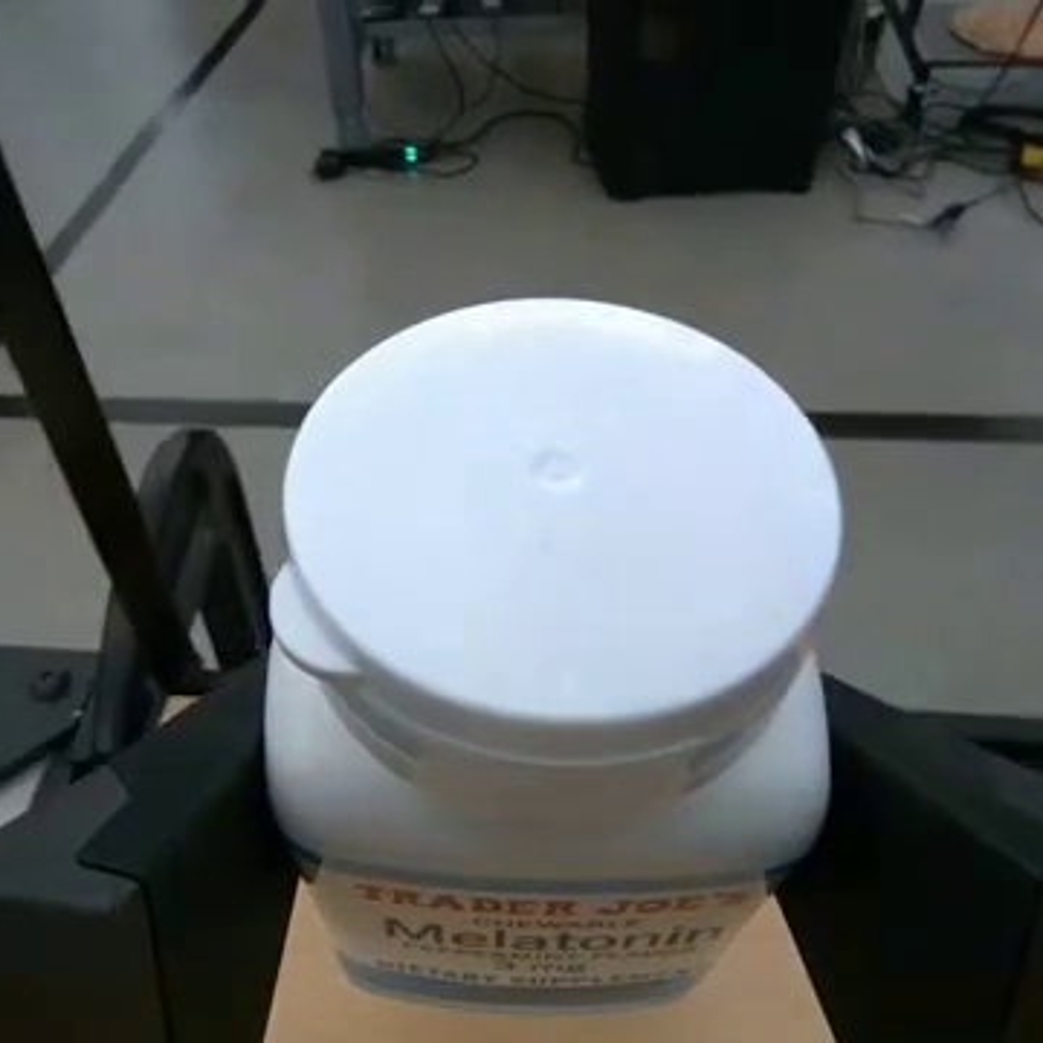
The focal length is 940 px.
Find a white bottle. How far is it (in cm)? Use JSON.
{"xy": [549, 743], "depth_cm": 6.1}
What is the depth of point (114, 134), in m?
2.57
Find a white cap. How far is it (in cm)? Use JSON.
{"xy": [563, 505], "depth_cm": 6.5}
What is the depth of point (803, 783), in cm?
7.6
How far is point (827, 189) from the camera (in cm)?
204.0
